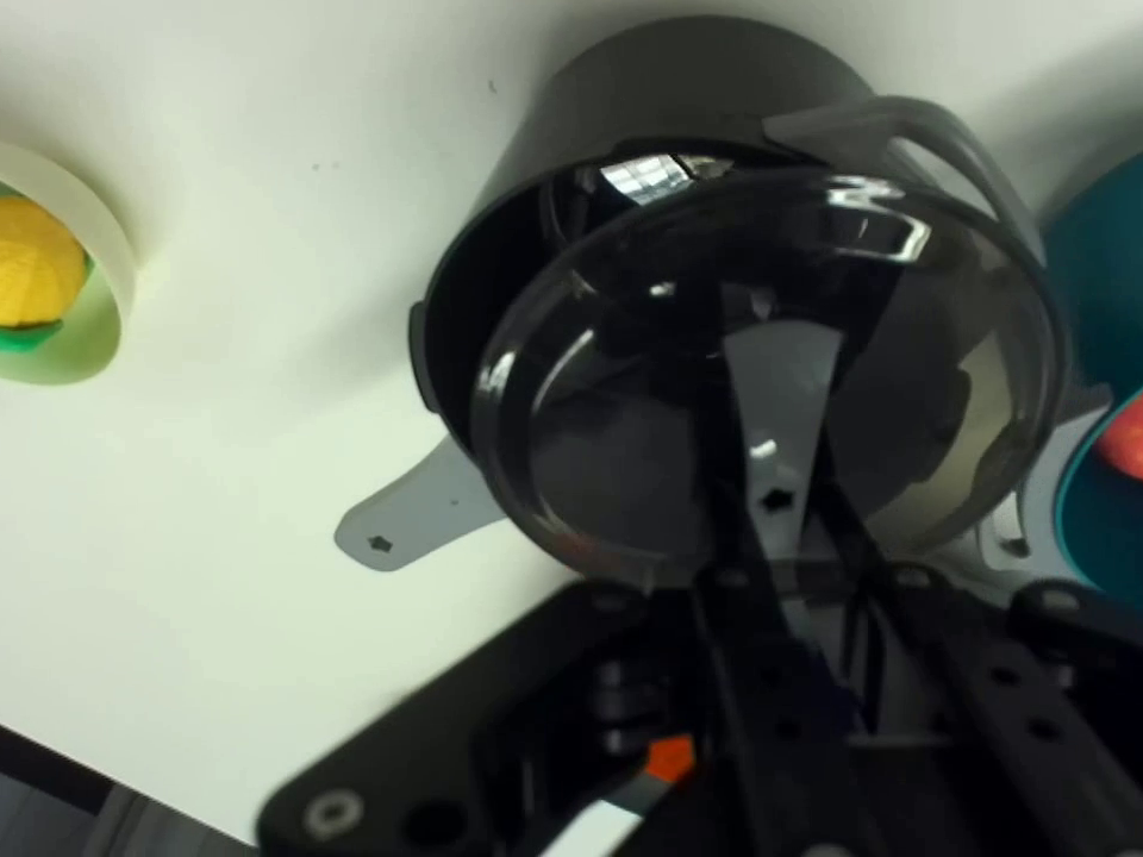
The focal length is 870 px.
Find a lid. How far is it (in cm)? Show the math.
Position in the image: (788, 337)
Endpoints: (471, 411), (1061, 332)
Size in pixels = √((1061 − 471)² + (411 − 332)²) = 595 px
Physical size ≈ 11.0 cm
Depth = focal length × physical size ÷ size in pixels = 870 × 11.0 ÷ 595 = 16.1 cm
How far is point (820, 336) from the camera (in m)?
0.156
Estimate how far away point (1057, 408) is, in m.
0.169
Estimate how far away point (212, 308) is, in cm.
29.8
